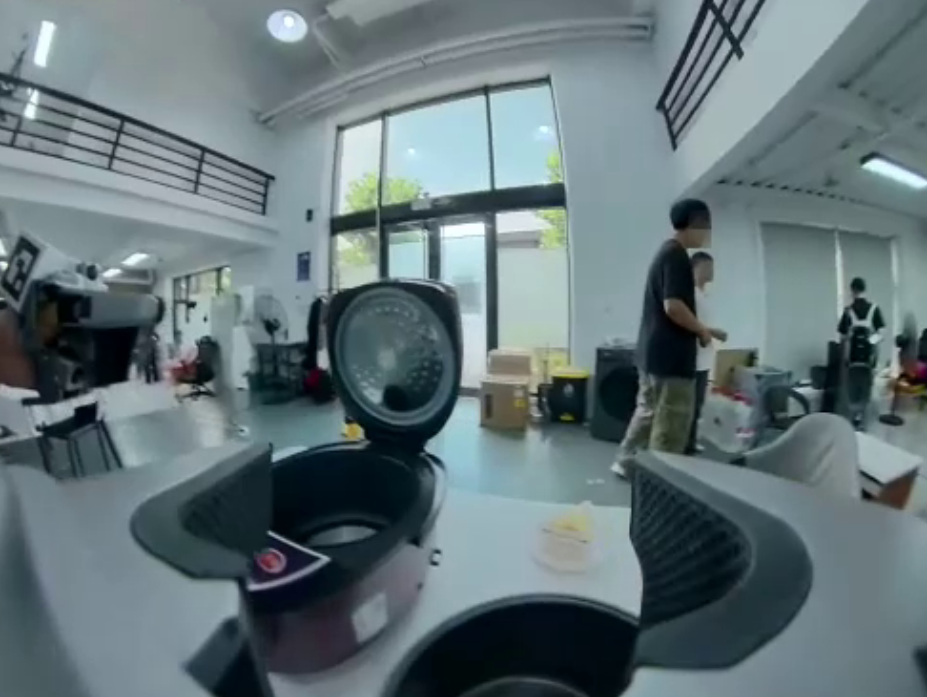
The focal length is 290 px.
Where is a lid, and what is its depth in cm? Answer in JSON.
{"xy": [395, 333], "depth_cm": 46.1}
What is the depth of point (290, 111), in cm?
398.3
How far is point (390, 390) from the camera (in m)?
0.481
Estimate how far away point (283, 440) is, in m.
2.389
